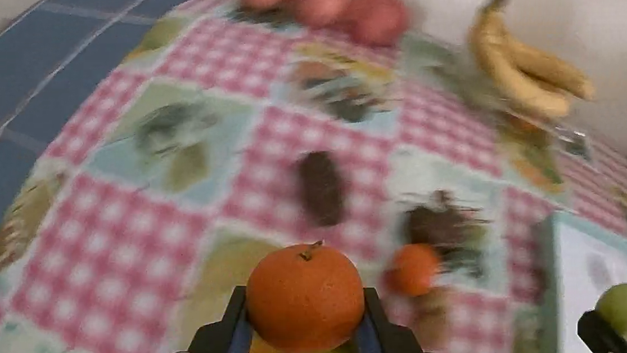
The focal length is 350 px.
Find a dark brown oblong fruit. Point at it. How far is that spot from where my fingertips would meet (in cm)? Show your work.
Where the fingertips would meet: pixel (300, 294), depth ≈ 13.1 cm
Dark brown oblong fruit: pixel (317, 173), depth ≈ 23.9 cm
Ahead = object depth - fingertip depth = 23.9 - 13.1 = 10.8 cm
Right of the fingertips ≈ 1.2 cm
Down from the fingertips ≈ -5.7 cm
Total distance = sqrt(ahead^2 + right^2 + down^2) = sqrt(10.8^2 + 1.2^2 + (-5.7)^2) = 12.3 cm
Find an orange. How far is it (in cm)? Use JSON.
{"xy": [302, 292], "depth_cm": 9.4}
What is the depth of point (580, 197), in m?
0.322
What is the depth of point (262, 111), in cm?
29.6
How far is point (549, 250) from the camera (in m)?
0.252
